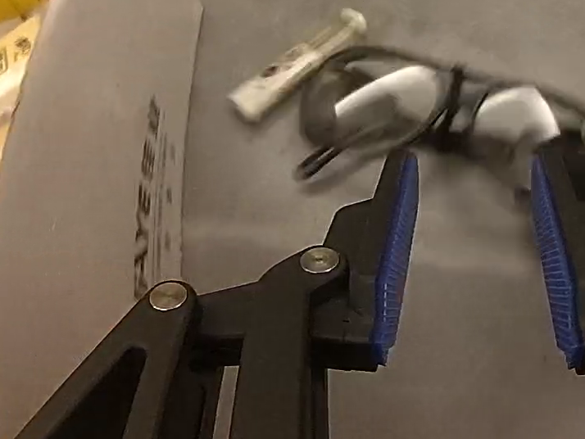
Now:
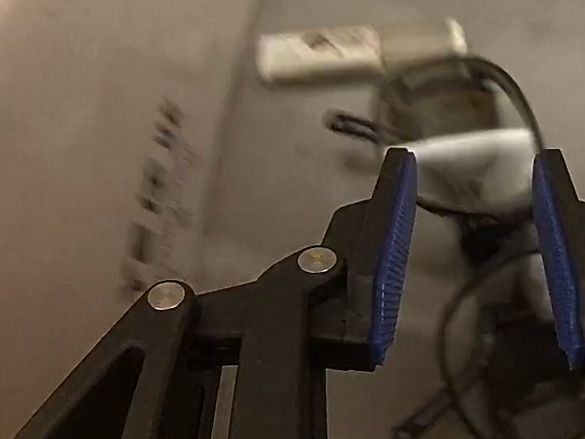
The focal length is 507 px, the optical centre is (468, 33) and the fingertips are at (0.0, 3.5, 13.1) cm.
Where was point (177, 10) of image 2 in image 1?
[149, 50]
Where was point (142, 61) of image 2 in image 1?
[128, 96]
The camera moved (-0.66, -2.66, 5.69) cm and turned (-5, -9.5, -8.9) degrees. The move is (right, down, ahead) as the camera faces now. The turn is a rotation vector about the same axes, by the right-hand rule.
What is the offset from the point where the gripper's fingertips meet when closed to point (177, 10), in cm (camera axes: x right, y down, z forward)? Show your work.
Match in image 1: (149, 50)
Lens distortion: too large to triangulate
Depth by eye ≈ 13.6 cm
Right of the camera ≈ -8.9 cm
Down from the camera ≈ -0.7 cm
Offset = (right, down, depth) - fingertips = (-8.9, -0.7, 13.6) - (0.0, 3.5, 13.1) = (-8.9, -4.2, 0.5) cm
Is that point where the fingertips would close? no
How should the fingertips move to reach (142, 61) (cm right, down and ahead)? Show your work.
Match in image 1: (128, 96)
Lens distortion: too large to triangulate
Depth by eye ≈ 11.5 cm
Right of the camera ≈ -8.7 cm
Down from the camera ≈ 0.7 cm
Offset = (right, down, depth) - fingertips = (-8.7, 0.7, 11.5) - (0.0, 3.5, 13.1) = (-8.7, -2.8, -1.6) cm
Is that point where the fingertips would close? no
